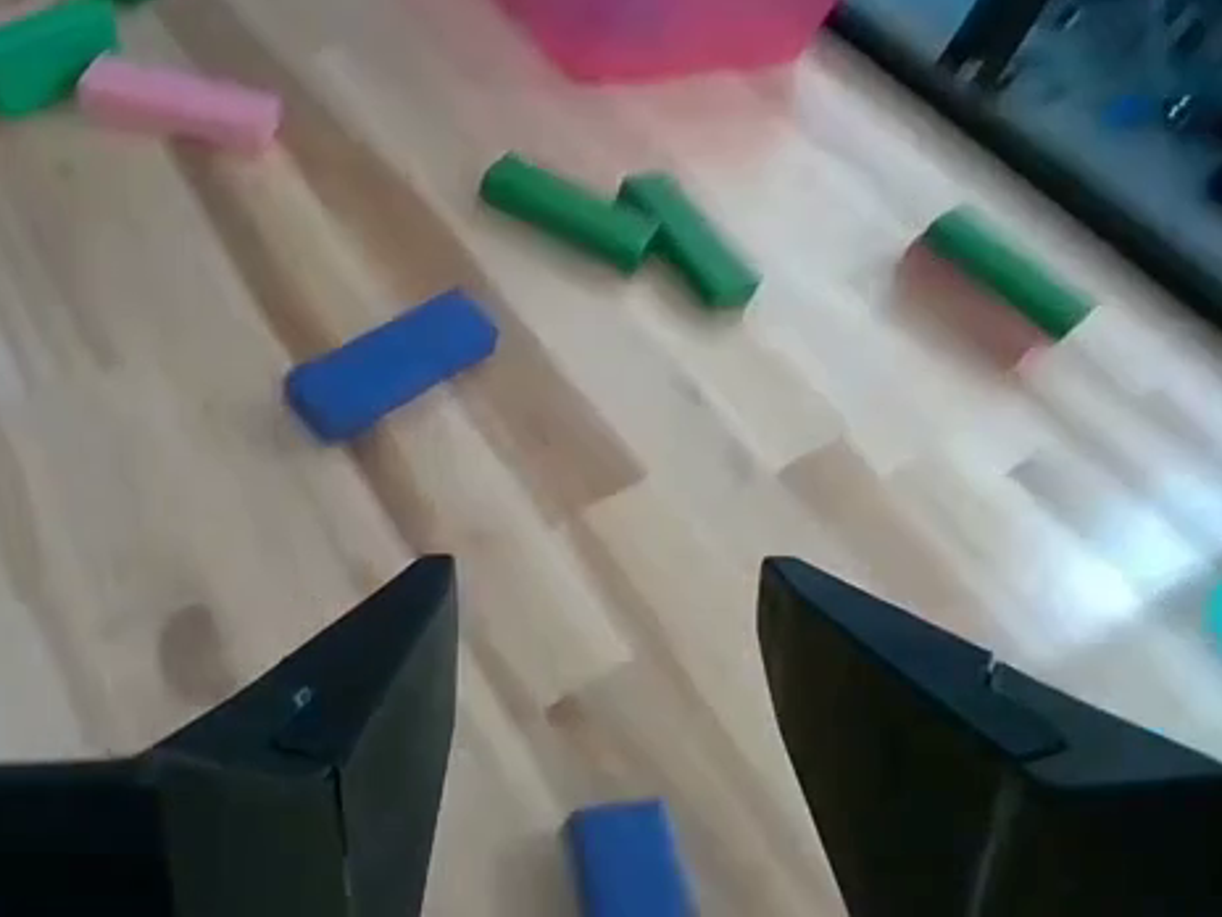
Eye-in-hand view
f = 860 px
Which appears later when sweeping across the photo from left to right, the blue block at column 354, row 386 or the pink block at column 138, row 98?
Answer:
the blue block
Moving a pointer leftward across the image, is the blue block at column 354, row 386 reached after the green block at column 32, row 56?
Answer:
no
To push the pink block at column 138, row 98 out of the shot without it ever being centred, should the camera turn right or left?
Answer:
right
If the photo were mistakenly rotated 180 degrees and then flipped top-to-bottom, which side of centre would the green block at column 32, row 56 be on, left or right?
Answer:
right
